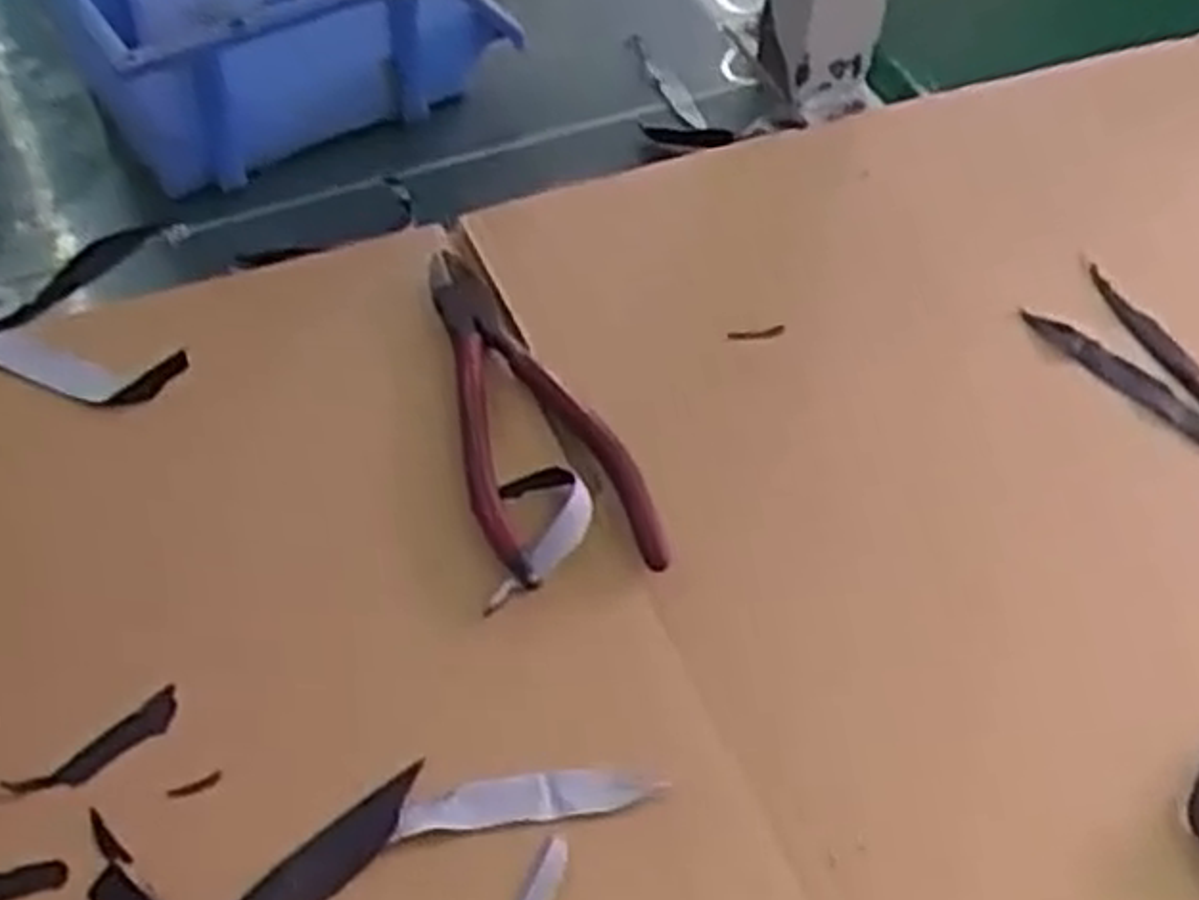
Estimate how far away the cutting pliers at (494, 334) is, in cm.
50.0
